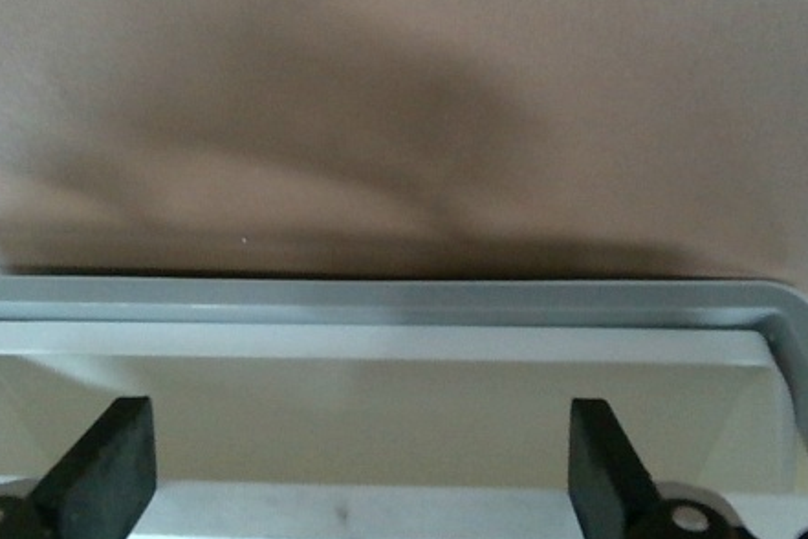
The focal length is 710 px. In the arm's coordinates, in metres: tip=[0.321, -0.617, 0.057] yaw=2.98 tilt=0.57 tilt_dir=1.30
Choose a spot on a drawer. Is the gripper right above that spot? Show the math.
Drawer: pixel (367, 303)
Spot straight below the gripper: (386, 233)
Error right in the picture ≈ -0.006 m
Error up in the picture ≈ -0.018 m
Picture right, in the arm's axes = (cos(yaw), sin(yaw)) = (cos(2.98), sin(2.98)) = (-0.987, 0.161)
Picture up, in the arm's axes = (-sin(yaw), cos(yaw)) = (-0.161, -0.987)
Move = error right * picture right + error up * picture up = -0.006 * (-0.987, 0.161) + (-0.018) * (-0.161, -0.987) = (0.009, 0.017) m
New position = tip + move = (0.321, -0.617) + (0.009, 0.017) = (0.330, -0.600) m
Length of the move = sqrt(0.009^2 + 0.017^2) = 0.019 m
Lined up (within 0.02 m)? 0.019 < 0.02, so yes
